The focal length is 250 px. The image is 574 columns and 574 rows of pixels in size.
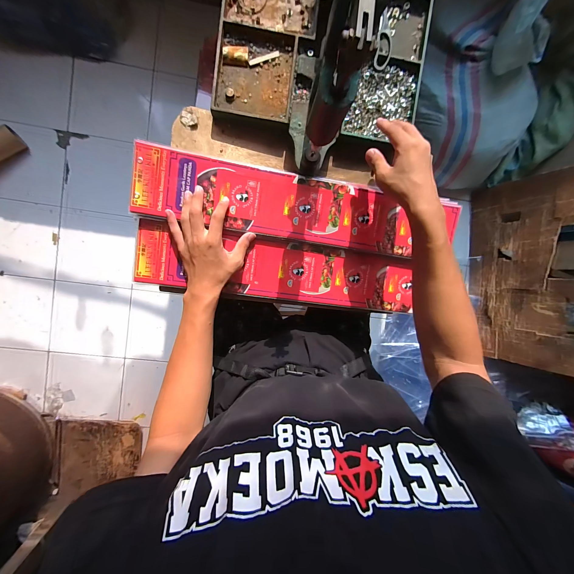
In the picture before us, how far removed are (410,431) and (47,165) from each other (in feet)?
5.438

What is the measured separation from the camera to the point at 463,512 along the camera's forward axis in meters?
0.176

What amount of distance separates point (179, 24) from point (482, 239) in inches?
68.76

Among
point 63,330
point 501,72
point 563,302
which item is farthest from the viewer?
point 63,330

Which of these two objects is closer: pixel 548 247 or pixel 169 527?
pixel 169 527

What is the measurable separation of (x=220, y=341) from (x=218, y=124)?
431 millimetres

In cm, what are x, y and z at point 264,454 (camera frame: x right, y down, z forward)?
(-1.9, 14.6, 21.4)

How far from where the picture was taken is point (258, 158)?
45.3cm

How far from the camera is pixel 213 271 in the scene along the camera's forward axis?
397 mm

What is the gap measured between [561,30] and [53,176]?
2322mm

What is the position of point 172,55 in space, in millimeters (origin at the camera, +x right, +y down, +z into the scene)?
(-533, -1081, 1149)

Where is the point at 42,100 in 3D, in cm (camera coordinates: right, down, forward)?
(-111.8, -85.4, 112.4)

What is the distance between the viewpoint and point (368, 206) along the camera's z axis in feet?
1.481

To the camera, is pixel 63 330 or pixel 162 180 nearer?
pixel 162 180

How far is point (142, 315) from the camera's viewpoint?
3.975ft

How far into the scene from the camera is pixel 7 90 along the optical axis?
111.4cm

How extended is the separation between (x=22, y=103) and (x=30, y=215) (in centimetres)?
50.1

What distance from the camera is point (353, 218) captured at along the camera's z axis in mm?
452

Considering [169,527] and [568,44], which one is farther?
[568,44]

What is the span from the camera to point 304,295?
47.0cm

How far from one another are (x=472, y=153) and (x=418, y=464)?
1230 mm

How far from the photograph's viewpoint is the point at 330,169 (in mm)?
469

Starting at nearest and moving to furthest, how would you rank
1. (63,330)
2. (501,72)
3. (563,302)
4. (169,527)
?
(169,527)
(501,72)
(563,302)
(63,330)
